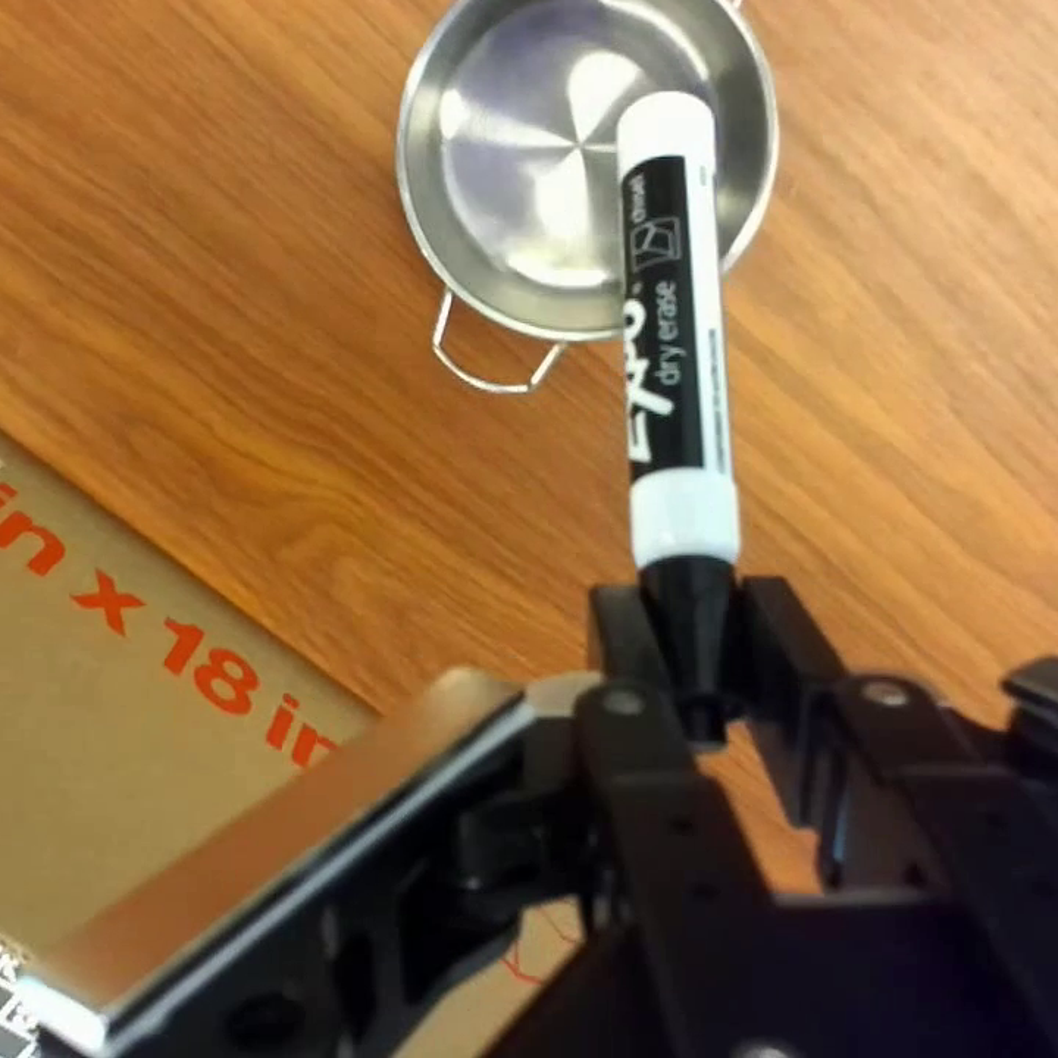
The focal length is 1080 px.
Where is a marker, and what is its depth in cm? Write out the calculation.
Location: (684, 497)
Opposite edges: (627, 395), (726, 389)
Size in the image = √((726 − 627)² + (395 − 389)²) = 99 px
True size ≈ 1.7 cm
Depth = focal length × true size / size in the image = 1080 × 1.7 / 99 = 18.5 cm
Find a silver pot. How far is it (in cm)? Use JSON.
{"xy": [534, 68], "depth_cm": 32.2}
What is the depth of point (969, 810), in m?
0.098
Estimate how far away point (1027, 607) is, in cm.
39.0
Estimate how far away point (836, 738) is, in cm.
12.6
